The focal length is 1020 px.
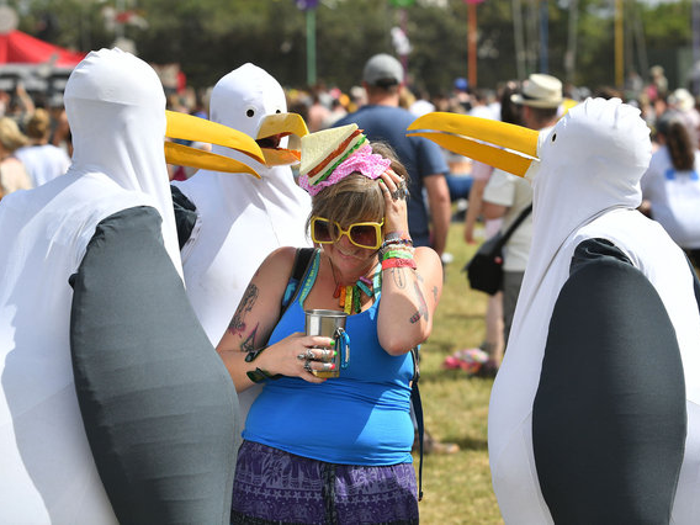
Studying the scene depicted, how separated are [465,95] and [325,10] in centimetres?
3748

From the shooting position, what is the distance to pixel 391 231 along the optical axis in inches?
111

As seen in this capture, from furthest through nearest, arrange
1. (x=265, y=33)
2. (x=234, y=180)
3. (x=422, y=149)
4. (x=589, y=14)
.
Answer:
(x=589, y=14)
(x=265, y=33)
(x=422, y=149)
(x=234, y=180)

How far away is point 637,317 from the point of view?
2483mm

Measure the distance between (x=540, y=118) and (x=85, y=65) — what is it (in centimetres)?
390

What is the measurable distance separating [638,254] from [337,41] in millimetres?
50649

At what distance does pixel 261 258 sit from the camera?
3640mm

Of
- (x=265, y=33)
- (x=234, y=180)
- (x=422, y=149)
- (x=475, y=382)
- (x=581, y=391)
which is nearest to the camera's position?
(x=581, y=391)

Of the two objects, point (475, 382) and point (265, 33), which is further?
point (265, 33)

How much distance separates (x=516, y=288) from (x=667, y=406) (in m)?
3.62

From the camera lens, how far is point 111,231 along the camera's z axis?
2440 mm

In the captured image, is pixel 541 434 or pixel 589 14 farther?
pixel 589 14

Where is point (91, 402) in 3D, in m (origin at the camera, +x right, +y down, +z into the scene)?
(-0.60, 0.32, 2.36)

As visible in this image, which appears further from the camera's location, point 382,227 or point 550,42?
point 550,42

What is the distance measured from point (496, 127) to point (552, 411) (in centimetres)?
92

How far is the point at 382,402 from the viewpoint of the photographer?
2.85 meters

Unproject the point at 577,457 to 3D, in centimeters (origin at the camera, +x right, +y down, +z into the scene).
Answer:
(56, 48, 249)

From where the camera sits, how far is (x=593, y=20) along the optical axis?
7139 centimetres

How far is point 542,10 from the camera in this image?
40828mm

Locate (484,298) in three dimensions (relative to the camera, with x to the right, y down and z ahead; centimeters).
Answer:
(136, 37, 1021)

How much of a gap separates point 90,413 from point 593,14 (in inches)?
2944

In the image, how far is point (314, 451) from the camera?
2784mm

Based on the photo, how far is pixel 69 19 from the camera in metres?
60.3
